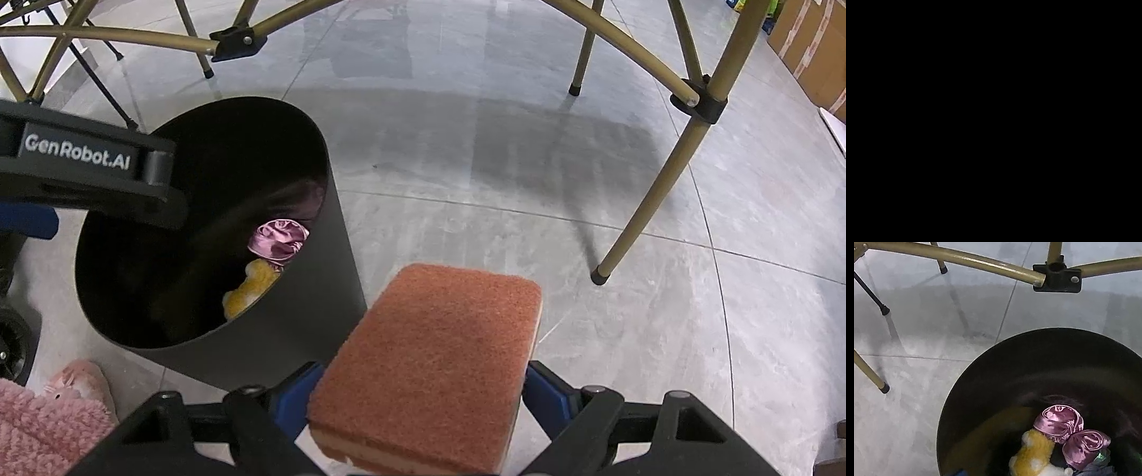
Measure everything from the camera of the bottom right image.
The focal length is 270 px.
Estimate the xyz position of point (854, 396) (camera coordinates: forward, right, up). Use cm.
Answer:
(63.6, -38.5, -7.8)

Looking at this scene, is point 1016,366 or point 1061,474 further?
point 1061,474

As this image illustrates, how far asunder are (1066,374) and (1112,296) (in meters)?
0.421

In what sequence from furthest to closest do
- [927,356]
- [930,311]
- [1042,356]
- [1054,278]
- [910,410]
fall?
1. [930,311]
2. [927,356]
3. [910,410]
4. [1042,356]
5. [1054,278]

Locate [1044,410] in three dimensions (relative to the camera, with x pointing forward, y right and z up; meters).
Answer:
(0.397, 0.069, -0.078)

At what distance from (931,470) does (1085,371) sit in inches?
14.05

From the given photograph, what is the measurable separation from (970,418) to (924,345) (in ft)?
1.397

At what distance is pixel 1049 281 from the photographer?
0.843ft

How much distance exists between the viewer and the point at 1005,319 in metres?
0.662

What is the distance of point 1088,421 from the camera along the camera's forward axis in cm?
40.1

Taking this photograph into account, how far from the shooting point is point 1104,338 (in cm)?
24.9

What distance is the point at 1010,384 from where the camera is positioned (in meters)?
0.327

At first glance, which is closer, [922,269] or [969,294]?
[969,294]

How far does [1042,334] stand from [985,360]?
6.4 cm

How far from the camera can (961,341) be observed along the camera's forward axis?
2.134 ft

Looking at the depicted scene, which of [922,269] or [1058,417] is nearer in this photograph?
[1058,417]

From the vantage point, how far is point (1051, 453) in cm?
42.3

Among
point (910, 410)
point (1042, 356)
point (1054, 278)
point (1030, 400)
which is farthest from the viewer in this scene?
point (910, 410)

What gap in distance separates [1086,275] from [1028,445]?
286mm

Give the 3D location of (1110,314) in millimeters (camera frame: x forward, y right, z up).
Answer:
(614, 270, 116)

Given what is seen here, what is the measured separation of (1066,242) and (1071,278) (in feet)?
2.176

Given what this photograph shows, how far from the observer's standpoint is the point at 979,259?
0.255 metres

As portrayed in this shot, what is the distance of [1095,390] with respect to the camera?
335 millimetres
